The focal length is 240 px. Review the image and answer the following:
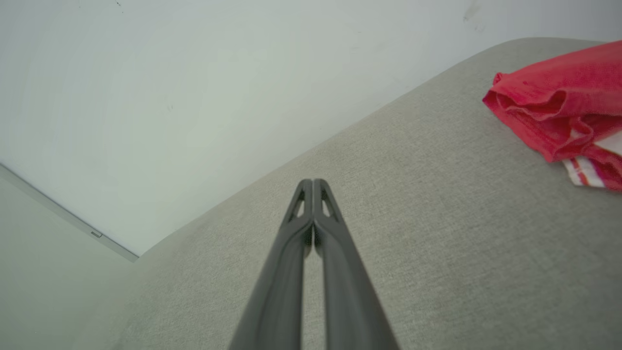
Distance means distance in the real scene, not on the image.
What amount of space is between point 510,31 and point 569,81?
0.510 metres

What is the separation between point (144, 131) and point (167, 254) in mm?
408

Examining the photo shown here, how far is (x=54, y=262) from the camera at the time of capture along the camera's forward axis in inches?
31.92

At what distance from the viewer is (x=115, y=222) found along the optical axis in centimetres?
93.4

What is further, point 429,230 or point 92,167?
point 92,167

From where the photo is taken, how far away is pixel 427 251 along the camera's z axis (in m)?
0.194

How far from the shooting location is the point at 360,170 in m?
0.321

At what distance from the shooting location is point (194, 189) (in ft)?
2.690

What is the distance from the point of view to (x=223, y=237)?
1.340 ft

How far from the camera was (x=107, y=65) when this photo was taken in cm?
61.1

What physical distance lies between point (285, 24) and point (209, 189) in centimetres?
56.4

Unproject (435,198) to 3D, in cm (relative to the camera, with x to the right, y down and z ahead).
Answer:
(11.9, 2.5, 22.4)

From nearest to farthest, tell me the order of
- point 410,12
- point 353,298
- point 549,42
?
point 353,298, point 549,42, point 410,12

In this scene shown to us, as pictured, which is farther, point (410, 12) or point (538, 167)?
point (410, 12)

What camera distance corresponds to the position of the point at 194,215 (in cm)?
88.3

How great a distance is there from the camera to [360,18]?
538mm

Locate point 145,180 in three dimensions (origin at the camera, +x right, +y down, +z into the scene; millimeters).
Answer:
(-565, 28, 810)

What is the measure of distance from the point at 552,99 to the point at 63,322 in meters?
1.318

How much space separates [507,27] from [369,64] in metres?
0.328

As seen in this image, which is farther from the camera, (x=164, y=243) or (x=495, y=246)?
(x=164, y=243)

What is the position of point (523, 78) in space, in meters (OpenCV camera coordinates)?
(0.203, -0.090, 0.218)

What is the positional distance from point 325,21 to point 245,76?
236 mm

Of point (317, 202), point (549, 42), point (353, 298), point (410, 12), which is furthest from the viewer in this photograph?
point (410, 12)
